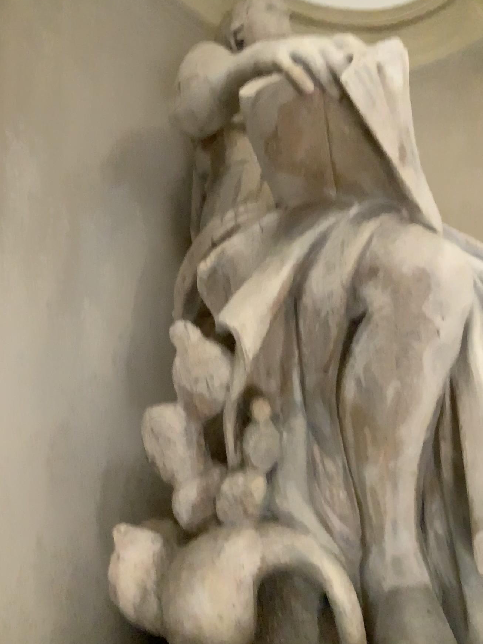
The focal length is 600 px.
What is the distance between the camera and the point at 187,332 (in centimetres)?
153

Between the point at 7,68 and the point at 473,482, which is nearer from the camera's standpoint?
the point at 473,482

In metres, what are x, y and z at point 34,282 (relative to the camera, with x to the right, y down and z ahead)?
(-0.65, -0.12, 1.89)

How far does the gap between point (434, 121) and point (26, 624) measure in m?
3.58

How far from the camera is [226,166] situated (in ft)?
7.38

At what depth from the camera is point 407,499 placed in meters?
1.50

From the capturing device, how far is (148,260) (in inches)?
97.8

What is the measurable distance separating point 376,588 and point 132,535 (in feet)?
2.11

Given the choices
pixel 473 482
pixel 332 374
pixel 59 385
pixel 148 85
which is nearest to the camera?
pixel 473 482

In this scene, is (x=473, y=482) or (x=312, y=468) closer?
(x=473, y=482)

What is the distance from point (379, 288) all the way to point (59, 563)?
115 centimetres

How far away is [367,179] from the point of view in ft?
5.02

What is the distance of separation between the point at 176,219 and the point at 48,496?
1433 millimetres

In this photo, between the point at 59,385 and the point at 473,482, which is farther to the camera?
the point at 59,385

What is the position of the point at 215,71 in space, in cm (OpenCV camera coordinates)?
(-9, -86, 207)

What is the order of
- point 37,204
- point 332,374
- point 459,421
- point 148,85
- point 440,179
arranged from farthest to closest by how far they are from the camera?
point 440,179 → point 148,85 → point 37,204 → point 332,374 → point 459,421

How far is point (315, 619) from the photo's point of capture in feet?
4.69

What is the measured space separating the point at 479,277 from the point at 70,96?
1723mm

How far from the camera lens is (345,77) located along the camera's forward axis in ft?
4.41

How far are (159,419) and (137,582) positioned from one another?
40cm

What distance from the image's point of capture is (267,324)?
1.44 meters

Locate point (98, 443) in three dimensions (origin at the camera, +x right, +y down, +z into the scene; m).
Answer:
(-0.46, 0.40, 1.94)

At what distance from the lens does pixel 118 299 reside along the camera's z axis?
226 cm
